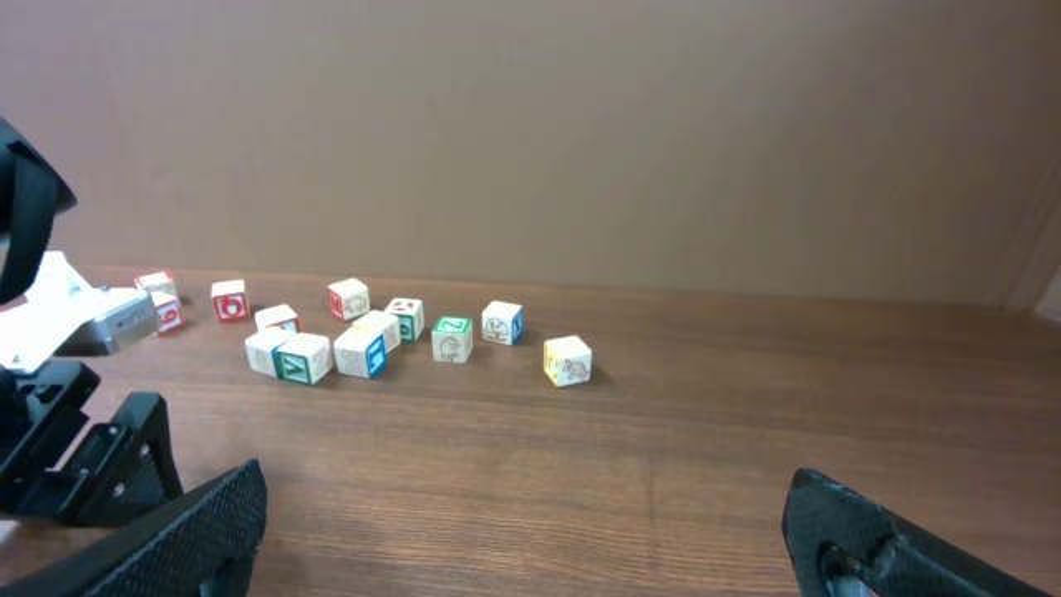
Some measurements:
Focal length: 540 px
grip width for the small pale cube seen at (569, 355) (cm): 4
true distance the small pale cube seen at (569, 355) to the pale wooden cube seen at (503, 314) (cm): 9
